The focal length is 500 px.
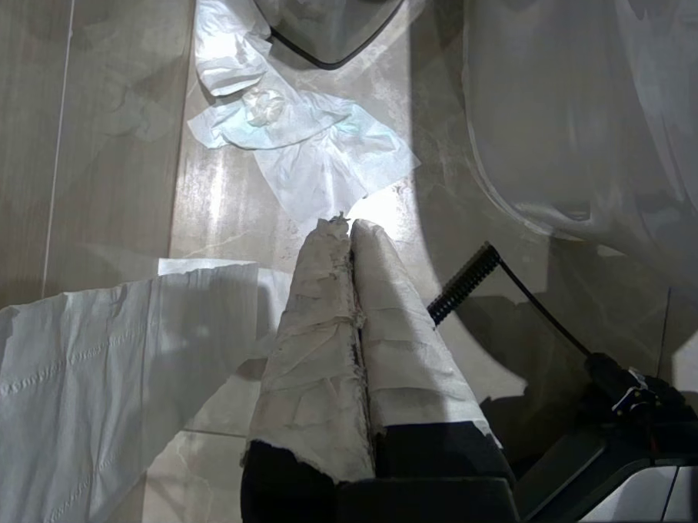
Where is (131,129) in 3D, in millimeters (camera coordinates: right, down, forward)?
(-199, -122, 441)

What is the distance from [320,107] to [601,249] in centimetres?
39.0

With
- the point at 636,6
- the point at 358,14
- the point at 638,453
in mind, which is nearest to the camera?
the point at 636,6

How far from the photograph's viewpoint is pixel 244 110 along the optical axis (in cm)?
58.6

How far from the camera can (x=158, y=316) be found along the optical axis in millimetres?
251

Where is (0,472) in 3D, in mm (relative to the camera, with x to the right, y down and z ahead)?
(-93, 57, 124)

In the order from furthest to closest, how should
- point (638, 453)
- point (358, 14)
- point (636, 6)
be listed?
point (358, 14)
point (638, 453)
point (636, 6)

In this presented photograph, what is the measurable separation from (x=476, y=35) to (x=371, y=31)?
12.0 cm

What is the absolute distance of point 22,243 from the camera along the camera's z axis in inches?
11.49

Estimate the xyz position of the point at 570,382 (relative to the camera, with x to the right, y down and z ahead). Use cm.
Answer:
(27.4, 15.1, 64.8)

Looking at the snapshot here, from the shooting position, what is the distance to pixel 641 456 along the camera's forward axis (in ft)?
1.265

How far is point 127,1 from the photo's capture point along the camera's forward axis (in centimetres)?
39.5

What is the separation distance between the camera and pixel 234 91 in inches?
22.04

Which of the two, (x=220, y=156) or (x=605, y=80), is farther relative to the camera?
(x=220, y=156)

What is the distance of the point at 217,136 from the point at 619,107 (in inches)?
16.81

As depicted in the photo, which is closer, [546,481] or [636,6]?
[636,6]

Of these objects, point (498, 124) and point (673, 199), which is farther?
point (498, 124)

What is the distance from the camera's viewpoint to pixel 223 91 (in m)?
0.557

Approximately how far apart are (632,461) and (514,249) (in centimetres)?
30.3

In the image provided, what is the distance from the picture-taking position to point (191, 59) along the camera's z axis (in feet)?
1.948

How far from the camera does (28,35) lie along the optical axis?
270 millimetres

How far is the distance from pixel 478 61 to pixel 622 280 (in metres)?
0.325

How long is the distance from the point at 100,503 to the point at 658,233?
0.333m
